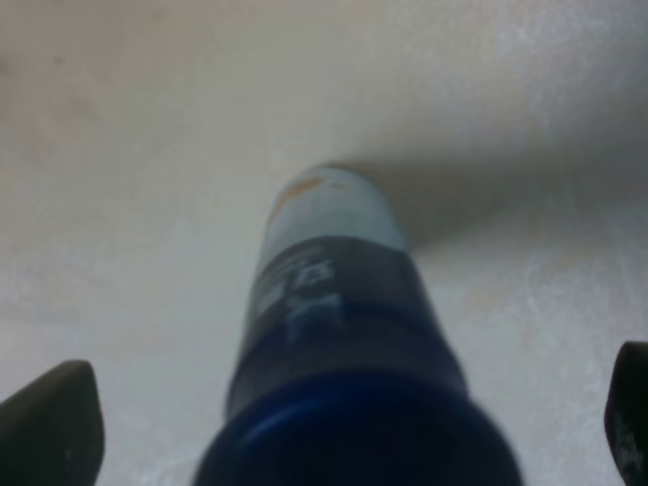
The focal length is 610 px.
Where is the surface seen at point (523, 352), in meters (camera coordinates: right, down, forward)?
(0.088, 0.050, 0.273)

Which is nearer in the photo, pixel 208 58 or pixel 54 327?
pixel 208 58

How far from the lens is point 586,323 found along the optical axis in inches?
10.64

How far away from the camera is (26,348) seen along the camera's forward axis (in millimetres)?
268

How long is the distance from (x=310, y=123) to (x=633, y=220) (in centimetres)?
14.0

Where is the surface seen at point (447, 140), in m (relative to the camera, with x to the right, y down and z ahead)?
(0.050, -0.040, 0.248)

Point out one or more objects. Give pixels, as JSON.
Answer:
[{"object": "bottle", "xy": [339, 305]}]

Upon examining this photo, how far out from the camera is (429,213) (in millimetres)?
256

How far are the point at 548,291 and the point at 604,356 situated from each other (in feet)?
0.14

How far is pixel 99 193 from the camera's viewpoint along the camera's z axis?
0.25m

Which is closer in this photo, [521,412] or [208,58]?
[208,58]

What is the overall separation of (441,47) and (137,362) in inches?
7.21

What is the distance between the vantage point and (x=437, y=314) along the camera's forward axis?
0.27m

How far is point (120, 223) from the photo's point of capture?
254 mm

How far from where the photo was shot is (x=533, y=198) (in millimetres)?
255

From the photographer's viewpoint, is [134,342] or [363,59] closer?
[363,59]

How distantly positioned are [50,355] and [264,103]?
14.3 cm

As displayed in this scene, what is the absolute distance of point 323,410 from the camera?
8.4cm
